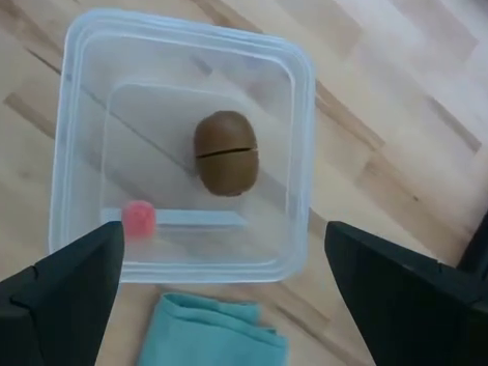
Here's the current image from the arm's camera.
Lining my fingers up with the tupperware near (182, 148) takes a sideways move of 2.8 centimeters left.
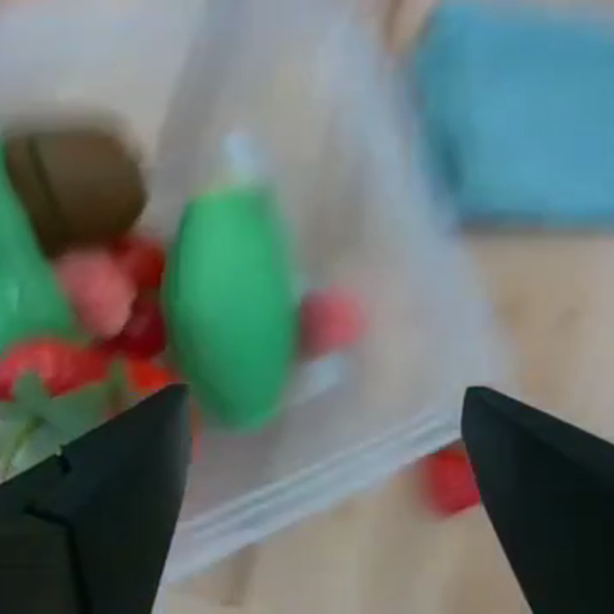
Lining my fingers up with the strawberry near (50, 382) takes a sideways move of 6.4 centimeters left.
